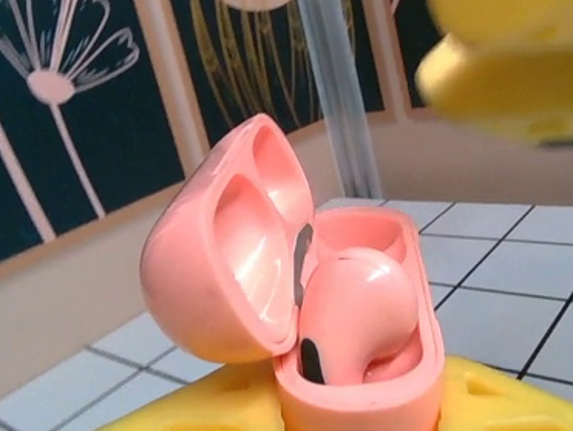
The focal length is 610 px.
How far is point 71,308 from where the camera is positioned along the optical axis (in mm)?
608

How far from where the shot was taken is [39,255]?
1.915 feet

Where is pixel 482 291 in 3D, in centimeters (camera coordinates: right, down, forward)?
(17.0, 6.5, 52.2)

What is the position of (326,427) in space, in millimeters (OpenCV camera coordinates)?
(5, 24, 70)

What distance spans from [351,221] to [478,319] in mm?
403

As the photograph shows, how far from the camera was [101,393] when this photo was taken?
531 millimetres

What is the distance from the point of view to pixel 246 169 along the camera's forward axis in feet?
0.293

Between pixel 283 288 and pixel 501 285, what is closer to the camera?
pixel 283 288

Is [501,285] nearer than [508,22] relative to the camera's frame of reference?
No

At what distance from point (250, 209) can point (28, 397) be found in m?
0.539

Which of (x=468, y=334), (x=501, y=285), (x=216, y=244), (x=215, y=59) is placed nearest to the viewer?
(x=216, y=244)

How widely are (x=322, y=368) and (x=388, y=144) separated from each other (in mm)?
799

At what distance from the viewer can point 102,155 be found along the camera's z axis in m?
0.623

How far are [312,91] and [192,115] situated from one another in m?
0.212

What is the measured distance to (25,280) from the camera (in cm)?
57.6

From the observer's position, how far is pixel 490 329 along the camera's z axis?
0.466 meters

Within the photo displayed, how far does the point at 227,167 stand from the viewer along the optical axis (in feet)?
0.271
